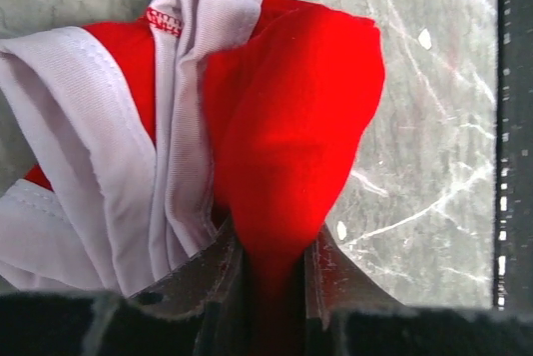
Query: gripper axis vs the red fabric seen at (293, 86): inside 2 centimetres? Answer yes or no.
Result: No.
